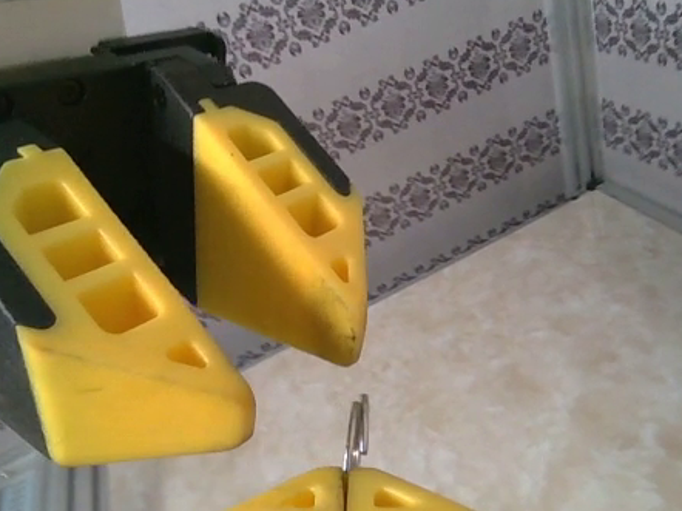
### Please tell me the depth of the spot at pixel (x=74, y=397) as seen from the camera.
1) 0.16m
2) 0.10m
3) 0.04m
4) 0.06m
2

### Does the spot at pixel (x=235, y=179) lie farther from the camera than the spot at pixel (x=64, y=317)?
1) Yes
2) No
1

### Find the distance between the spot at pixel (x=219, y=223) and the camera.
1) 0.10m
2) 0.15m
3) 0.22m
2

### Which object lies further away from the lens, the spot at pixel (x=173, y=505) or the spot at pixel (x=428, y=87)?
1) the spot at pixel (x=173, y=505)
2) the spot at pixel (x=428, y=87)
2

